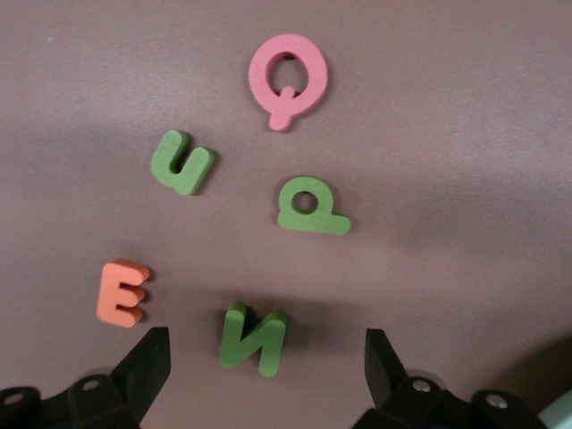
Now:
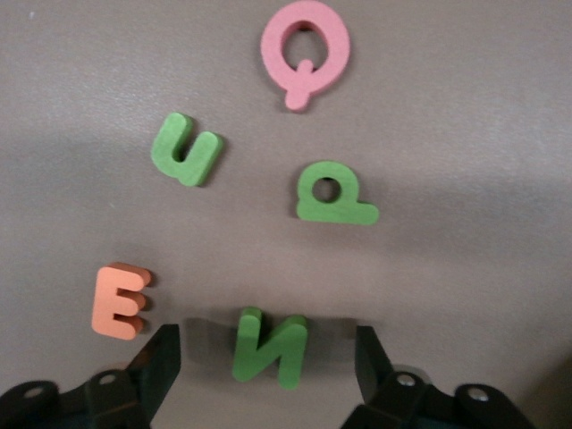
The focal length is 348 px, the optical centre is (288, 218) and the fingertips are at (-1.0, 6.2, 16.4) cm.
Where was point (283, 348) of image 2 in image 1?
[264, 340]
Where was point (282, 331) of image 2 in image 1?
[263, 325]
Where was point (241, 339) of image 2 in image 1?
[227, 331]
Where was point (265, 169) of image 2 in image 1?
[252, 181]
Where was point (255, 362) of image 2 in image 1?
[239, 352]
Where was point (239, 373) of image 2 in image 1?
[224, 360]
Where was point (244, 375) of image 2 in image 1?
[229, 363]
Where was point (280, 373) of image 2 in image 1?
[261, 361]
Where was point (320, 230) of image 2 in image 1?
[298, 237]
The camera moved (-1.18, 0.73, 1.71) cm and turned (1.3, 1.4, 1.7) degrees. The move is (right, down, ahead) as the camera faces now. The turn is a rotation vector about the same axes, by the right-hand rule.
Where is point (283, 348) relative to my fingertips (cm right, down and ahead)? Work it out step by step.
Match in image 1: (264, 340)
Lens distortion: small
Corrected for the turn = (264, 340) rotated by (-1.3, -1.4, -1.7) degrees = (259, 350)
Disparity in x = 259 − 283 = -24 px
Pixels from centre = 259 − 288 = -29 px
Depth = (focal length × move right − pixels from centre × move ahead) / disparity = (348 × (-1.18) − (-29) × 1.71) / (-24) = (-410.64 − (-49.59)) / (-24) = -361.05 / (-24) = 15.0 cm
Right of the camera = (x − centre x) × depth / focal length = (283 − 288) × 15.0 / 348 = -0.2 cm
Down from the camera = (y − centre y) × depth / focal length = (348 − 218) × 15.0 / 348 = 5.6 cm
Offset = (right, down, depth) − fingertips = (-0.2, 5.6, 15.0) − (-1.0, 6.2, 16.4) = (0.8, -0.6, -1.4) cm
Between the fingers? yes
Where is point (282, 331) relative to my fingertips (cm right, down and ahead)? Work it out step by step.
Match in image 1: (263, 325)
Lens distortion: small
Corrected for the turn = (263, 325) rotated by (-1.3, -1.4, -1.7) degrees = (258, 335)
Disparity in x = 258 − 282 = -24 px
Pixels from centre = 258 − 288 = -30 px
Depth = (focal length × move right − pixels from centre × move ahead) / disparity = (348 × (-1.18) − (-30) × 1.71) / (-24) = (-410.64 − (-51.3)) / (-24) = -359.34 / (-24) = 15.0 cm
Right of the camera = (x − centre x) × depth / focal length = (282 − 288) × 15.0 / 348 = -0.3 cm
Down from the camera = (y − centre y) × depth / focal length = (331 − 218) × 15.0 / 348 = 4.9 cm
Offset = (right, down, depth) − fingertips = (-0.3, 4.9, 15.0) − (-1.0, 6.2, 16.4) = (0.7, -1.3, -1.4) cm
Between the fingers? maybe
